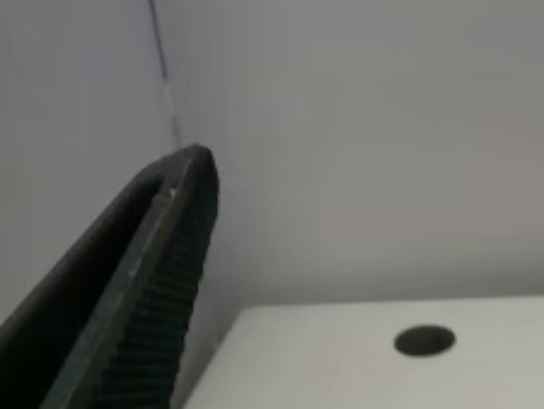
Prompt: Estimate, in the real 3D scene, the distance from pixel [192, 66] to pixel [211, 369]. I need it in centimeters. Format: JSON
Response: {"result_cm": 30.0}

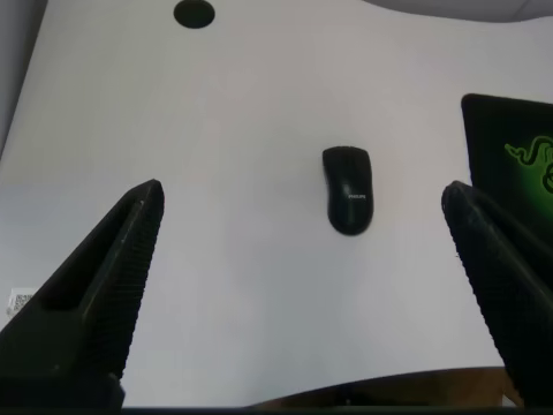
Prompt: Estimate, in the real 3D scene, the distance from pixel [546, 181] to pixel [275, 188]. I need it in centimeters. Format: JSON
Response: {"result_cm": 37.6}

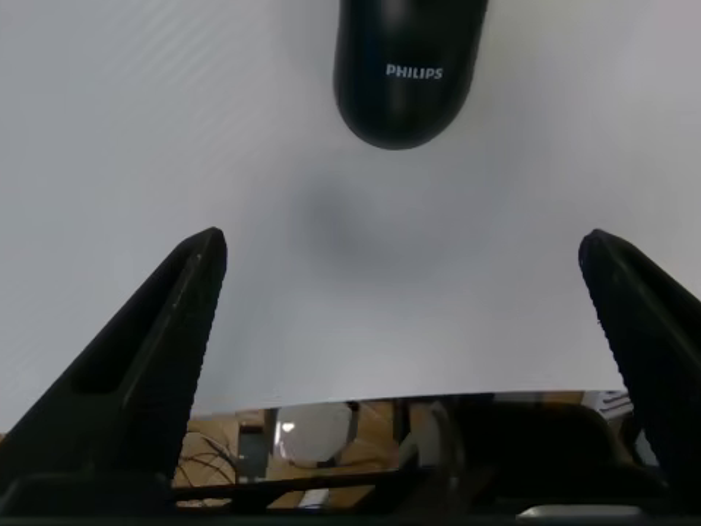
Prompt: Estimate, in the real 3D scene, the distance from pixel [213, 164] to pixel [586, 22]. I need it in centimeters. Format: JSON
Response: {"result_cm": 16.9}

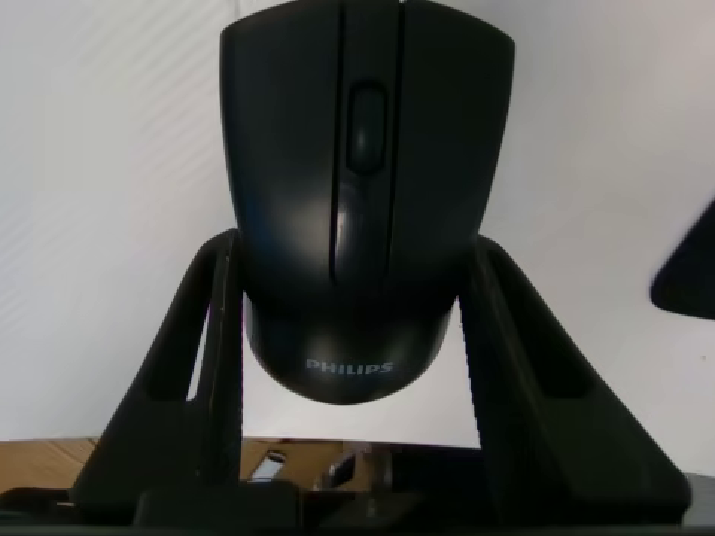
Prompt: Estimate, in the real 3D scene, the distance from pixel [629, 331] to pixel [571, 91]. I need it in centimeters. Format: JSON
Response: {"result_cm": 13.1}

